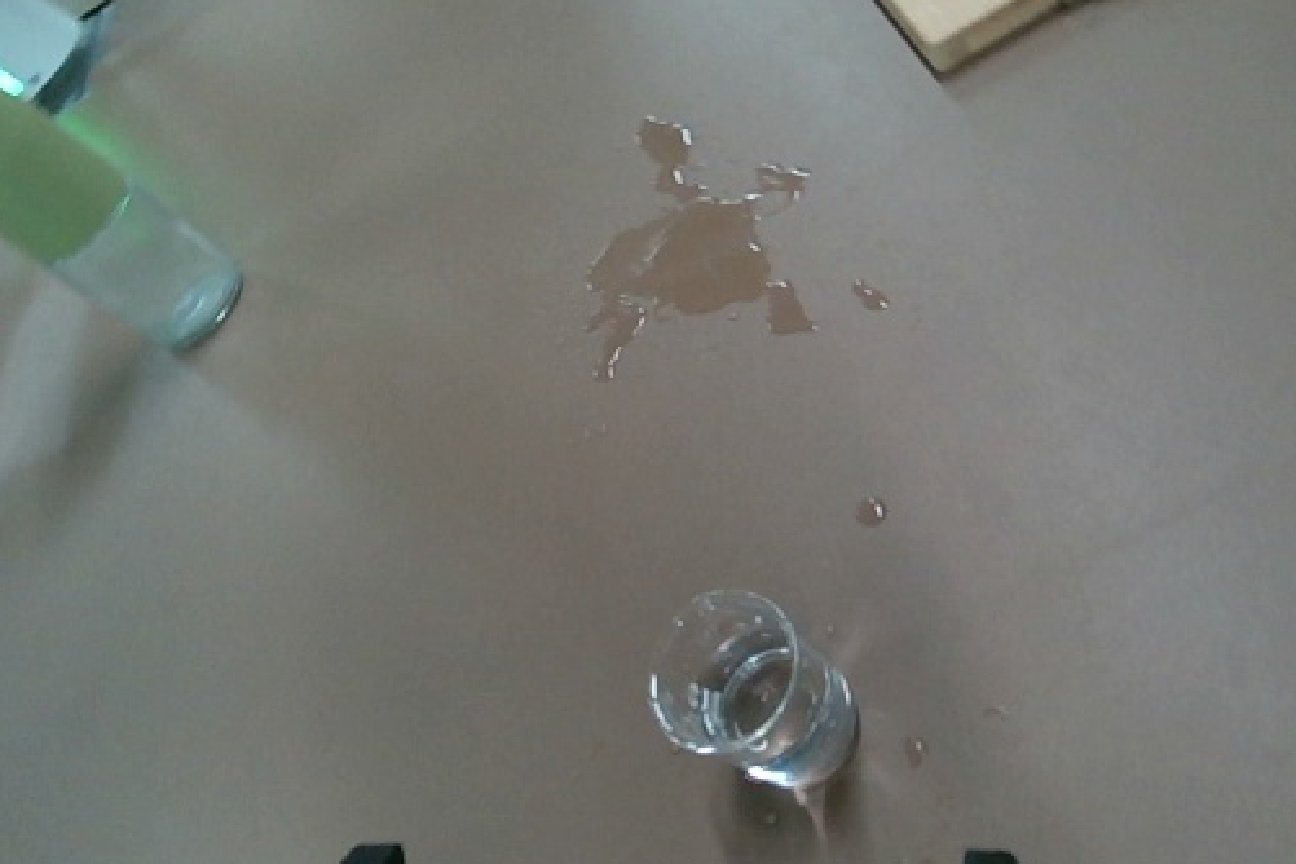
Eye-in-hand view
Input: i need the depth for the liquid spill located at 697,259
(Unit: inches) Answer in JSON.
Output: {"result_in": 18.4}
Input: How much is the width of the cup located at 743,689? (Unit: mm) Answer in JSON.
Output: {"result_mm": 52}
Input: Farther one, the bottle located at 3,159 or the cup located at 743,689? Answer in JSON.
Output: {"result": "bottle"}
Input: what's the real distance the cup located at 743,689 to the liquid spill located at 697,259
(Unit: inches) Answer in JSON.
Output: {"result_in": 8.5}
